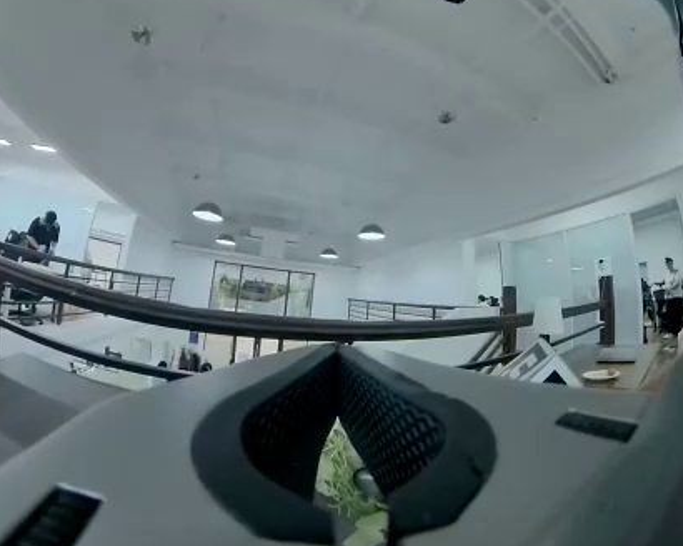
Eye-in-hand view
Of the spot at x=262, y=318 and the spot at x=165, y=167, the more remote from the camera is the spot at x=165, y=167.
The camera is separated from the spot at x=207, y=29 by 1.72 metres.
The distance from the camera to the spot at x=388, y=134 is 3.55 metres.
For the spot at x=418, y=47 versus the spot at x=154, y=303, closer to the camera is the spot at x=154, y=303.
In this image, the depth of the spot at x=189, y=242 is roughly 7.17 metres.
